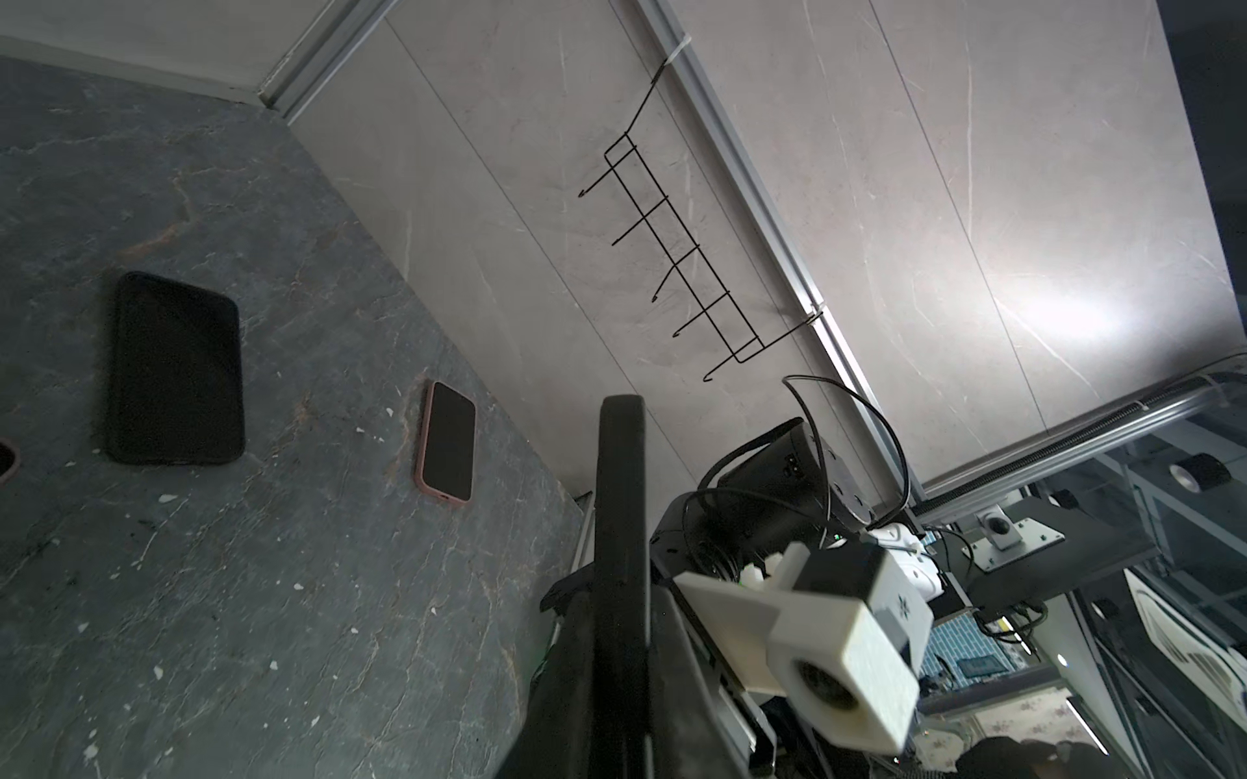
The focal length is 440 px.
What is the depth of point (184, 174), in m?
0.426
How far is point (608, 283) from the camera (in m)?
0.674
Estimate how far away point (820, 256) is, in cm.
62.0
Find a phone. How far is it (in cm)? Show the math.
Location: (448, 431)
Endpoints: (421, 438), (474, 447)
Size in the image = √((474 - 421)² + (447 - 438)²) = 54 px
Real size ≈ 7.0 cm
Distance from the camera = focal length × real size / size in the image = 440 × 7.0 / 54 = 57.0 cm
